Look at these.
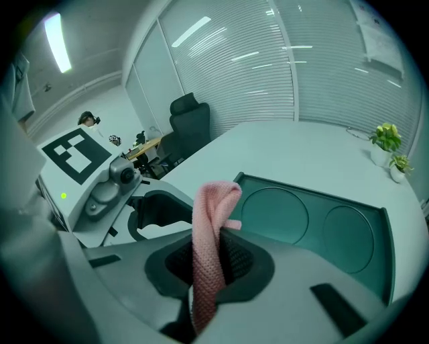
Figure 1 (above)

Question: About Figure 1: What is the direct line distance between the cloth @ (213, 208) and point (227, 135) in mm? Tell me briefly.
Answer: Taking depth into account, the cloth @ (213, 208) and point (227, 135) are 569 mm apart.

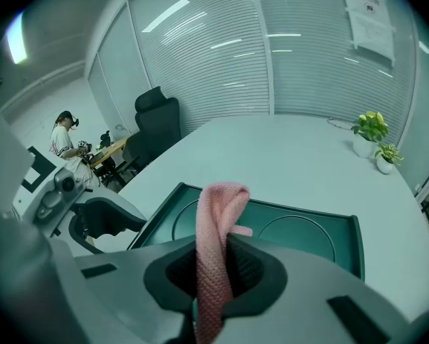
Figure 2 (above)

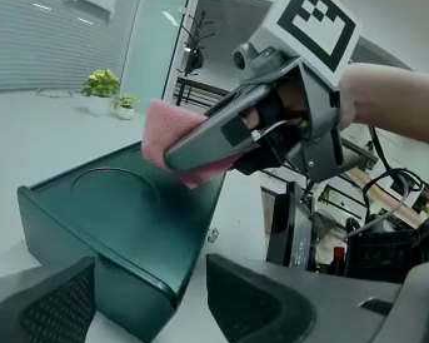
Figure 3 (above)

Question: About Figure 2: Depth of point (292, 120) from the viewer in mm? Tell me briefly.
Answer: Measured from the camera, point (292, 120) is 490 mm away.

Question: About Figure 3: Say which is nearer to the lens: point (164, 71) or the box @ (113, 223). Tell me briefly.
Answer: Checking point (164, 71) against the box @ (113, 223), the one with less depth is the box @ (113, 223).

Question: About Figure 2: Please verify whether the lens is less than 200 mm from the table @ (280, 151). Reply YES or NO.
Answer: NO.

